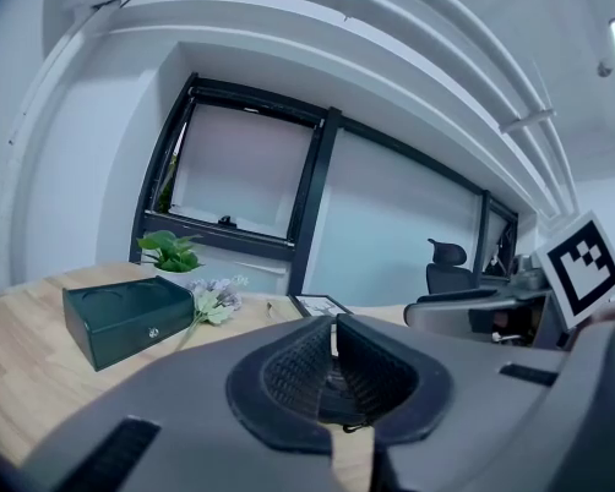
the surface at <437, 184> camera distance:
49.0 in
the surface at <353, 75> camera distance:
27.6 in
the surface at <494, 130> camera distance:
30.8 in
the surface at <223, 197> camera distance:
42.6 in
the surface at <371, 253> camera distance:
47.4 in
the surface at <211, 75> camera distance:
31.3 in
